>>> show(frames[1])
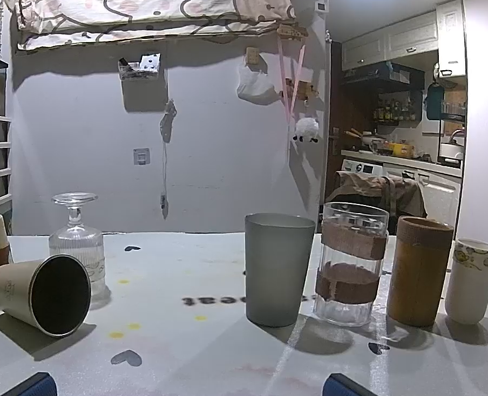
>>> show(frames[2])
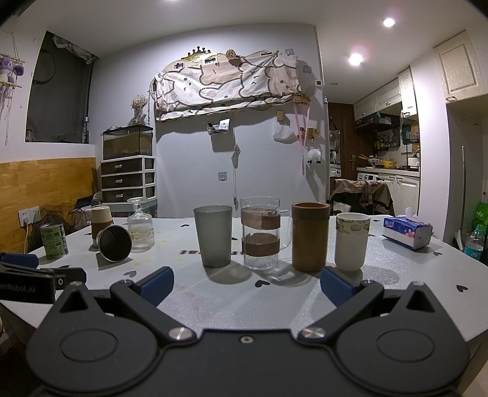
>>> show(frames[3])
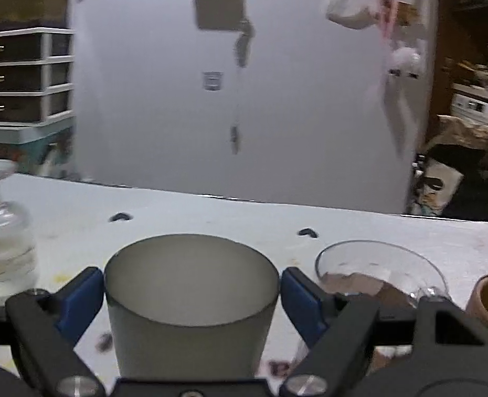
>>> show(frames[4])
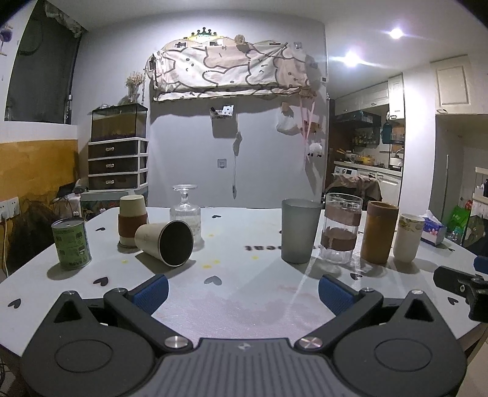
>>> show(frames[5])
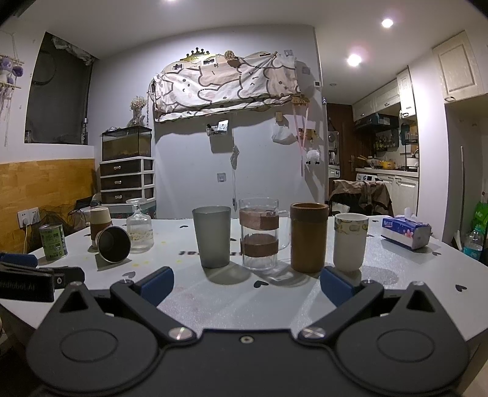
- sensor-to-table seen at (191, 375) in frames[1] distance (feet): 1.0
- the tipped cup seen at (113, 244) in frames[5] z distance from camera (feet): 1.5
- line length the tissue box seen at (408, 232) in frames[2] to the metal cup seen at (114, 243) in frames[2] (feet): 2.2
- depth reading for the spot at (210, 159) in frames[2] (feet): 4.5
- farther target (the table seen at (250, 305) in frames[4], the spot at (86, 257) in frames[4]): spot at (86, 257) in frames[4]
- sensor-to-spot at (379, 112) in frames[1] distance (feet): 11.9
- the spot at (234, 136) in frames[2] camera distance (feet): 4.4
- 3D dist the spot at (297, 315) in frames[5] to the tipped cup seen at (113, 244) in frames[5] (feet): 1.4
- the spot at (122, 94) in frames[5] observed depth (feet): 4.3
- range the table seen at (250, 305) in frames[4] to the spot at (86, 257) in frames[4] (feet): 1.0
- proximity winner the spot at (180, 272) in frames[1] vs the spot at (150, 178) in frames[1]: spot at (180, 272) in frames[1]
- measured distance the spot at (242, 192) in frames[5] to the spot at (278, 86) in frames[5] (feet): 2.3
